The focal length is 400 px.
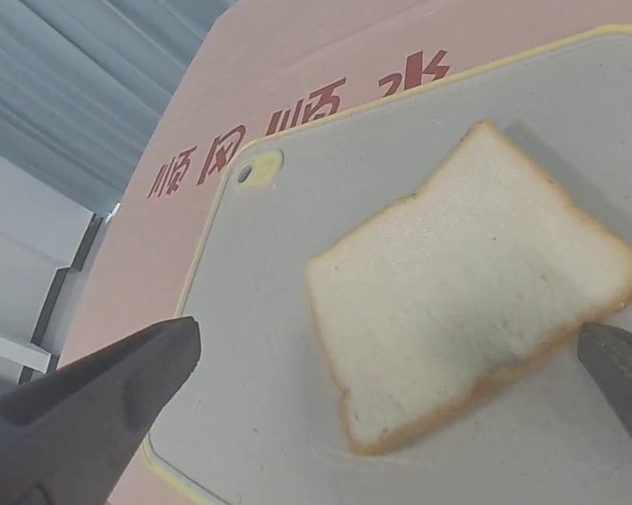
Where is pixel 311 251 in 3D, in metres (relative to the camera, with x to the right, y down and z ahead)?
(-0.002, 0.000, 0.187)

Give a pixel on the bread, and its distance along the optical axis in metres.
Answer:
(472,286), 0.116 metres

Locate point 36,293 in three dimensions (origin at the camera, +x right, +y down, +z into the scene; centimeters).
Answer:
(-224.1, 44.6, 308.6)

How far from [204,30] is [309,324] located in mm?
1323

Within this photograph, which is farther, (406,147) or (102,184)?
(102,184)

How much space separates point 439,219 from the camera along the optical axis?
13.3 cm

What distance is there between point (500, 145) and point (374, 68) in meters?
0.12

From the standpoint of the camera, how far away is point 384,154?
0.18 m

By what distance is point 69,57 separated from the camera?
145.7 centimetres

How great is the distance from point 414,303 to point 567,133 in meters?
0.08

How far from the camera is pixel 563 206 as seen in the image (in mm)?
103

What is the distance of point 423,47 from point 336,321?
0.15m

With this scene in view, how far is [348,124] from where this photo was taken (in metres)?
0.20

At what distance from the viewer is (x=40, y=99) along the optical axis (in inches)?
71.39

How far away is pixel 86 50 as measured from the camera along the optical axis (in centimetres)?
139.9

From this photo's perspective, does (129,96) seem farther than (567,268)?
Yes

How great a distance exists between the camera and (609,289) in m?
0.09

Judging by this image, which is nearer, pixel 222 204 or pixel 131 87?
pixel 222 204
